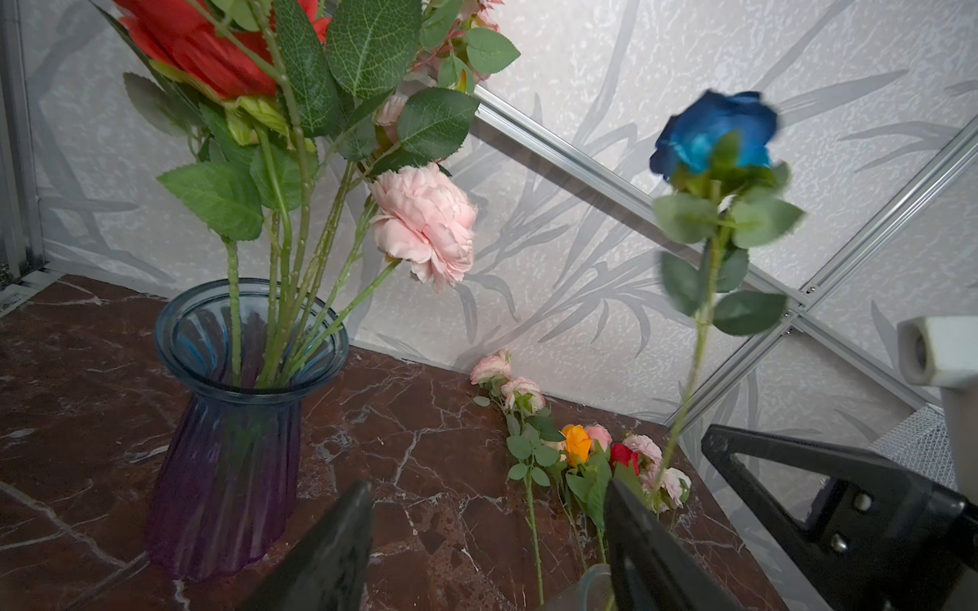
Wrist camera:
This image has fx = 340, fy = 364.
Q1. From the jaws, how far left or right is the blue rose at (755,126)?
A: 5.1 in to the right
B: 5.1 in to the left
A1. A: 5.1 in to the right

Q2. What's the distance from the claw tips to the pink flower at (426,219)?
A: 2.1 in
B: 3.5 in
C: 9.7 in
D: 5.8 in
A2. D: 5.8 in

Q3. Hey, is the stem at (236,336) within 17 in of your fingertips right now?
A: Yes
B: No
A3. A: Yes

Q4. How far does the blue rose lie from the point of view of this shot?
A: 4.5 in
B: 6.4 in
A4. B: 6.4 in

